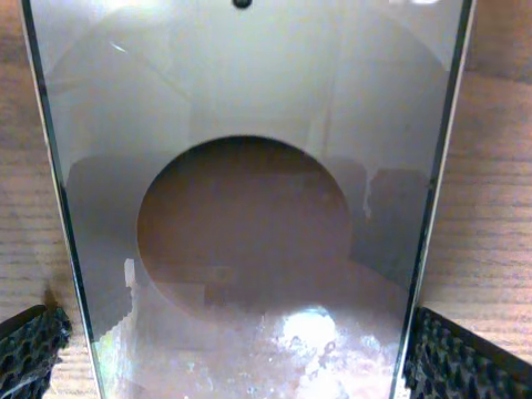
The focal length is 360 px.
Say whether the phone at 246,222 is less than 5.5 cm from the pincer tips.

Yep.

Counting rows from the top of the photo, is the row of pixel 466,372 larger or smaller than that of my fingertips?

Larger.

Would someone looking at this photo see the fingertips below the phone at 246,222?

Yep.

